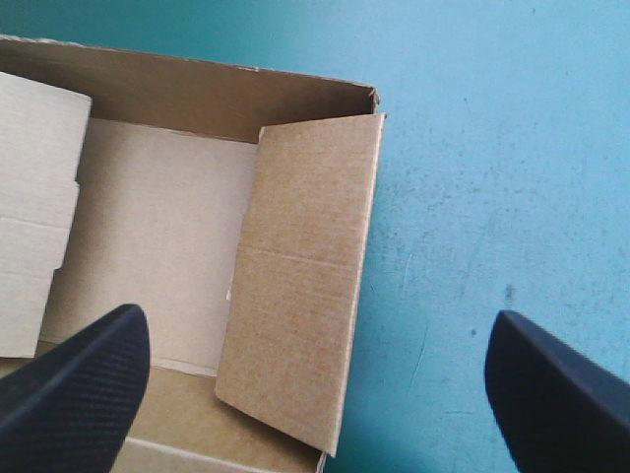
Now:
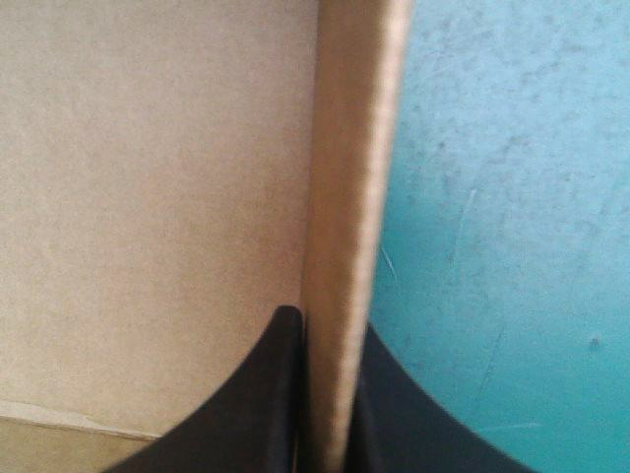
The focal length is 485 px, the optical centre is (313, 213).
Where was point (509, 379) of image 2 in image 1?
[433, 352]
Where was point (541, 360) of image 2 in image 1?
[448, 341]
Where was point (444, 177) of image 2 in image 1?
[397, 248]
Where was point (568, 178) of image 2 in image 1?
[451, 250]
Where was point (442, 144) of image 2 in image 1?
[396, 233]
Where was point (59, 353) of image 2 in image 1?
[207, 328]
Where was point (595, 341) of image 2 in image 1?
[473, 330]
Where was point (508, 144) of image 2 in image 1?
[424, 234]
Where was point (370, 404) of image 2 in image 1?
on the gripper
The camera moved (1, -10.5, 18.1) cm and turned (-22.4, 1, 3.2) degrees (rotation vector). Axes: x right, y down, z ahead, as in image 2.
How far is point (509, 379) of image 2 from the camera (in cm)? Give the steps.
In image 1: (433, 352)
Lens distortion: small
Without the rotation = (433, 352) rotated by (22.4, -1, -3.2) degrees = (423, 152)
Shift in y = 152 - 379 = -227 px
Pixels from centre = 152 - 213 = -61 px
Depth = (focal length · move down - pixels from centre · move ahead) / shift = (485 · (-10.5) - (-61) · 18.1) / (-227) = (-5092.5 - (-1104.1)) / (-227) = -3988.4 / (-227) = 17.6 cm
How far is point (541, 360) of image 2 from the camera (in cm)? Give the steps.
In image 1: (448, 341)
Lens distortion: small
Without the rotation = (448, 341) rotated by (22.4, -1, -3.2) degrees = (437, 141)
Shift in y = 141 - 360 = -219 px
Pixels from centre = 141 - 213 = -72 px
Depth = (focal length · move down - pixels from centre · move ahead) / shift = (485 · (-10.5) - (-72) · 18.1) / (-219) = (-5092.5 - (-1303.2)) / (-219) = -3789.3 / (-219) = 17.3 cm
